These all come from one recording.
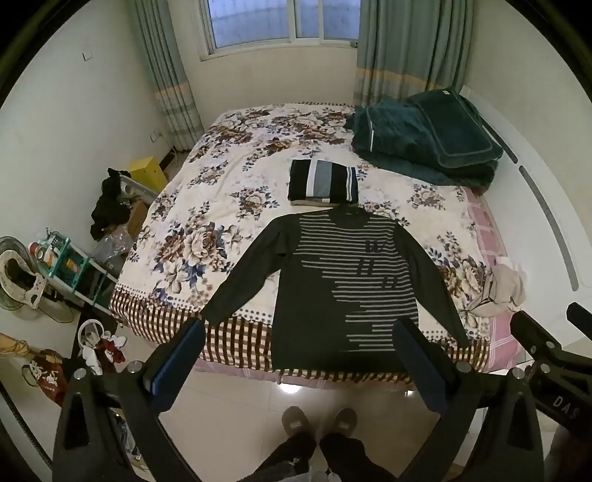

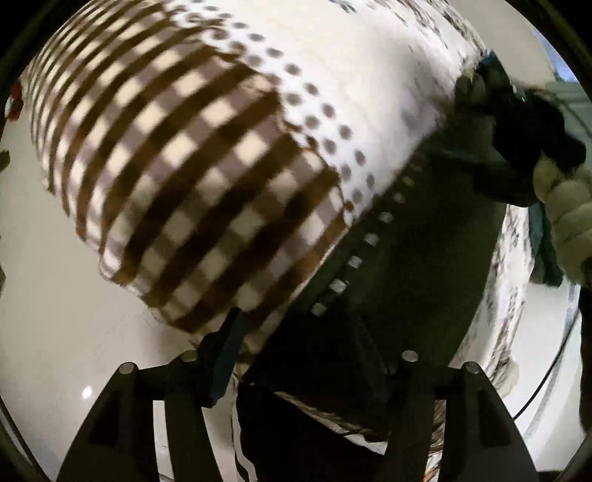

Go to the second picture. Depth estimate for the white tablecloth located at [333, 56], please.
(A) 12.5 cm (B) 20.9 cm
B
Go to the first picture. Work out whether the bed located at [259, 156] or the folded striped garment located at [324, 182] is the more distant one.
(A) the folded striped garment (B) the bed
B
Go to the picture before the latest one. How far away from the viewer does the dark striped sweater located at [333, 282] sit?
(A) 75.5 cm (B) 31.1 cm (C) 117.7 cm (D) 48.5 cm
A
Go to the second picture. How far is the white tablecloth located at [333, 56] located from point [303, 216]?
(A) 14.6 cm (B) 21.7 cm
B
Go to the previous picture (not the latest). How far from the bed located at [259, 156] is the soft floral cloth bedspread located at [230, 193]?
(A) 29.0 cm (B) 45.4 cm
A
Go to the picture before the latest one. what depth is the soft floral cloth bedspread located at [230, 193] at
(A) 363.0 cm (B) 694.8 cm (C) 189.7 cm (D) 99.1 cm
D
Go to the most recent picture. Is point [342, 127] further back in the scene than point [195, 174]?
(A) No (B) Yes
B
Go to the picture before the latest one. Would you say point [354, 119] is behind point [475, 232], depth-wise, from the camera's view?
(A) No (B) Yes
B
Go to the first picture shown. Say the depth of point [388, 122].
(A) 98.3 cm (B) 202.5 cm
A
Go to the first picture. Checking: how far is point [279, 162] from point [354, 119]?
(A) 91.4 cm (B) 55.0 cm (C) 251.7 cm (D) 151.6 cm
B
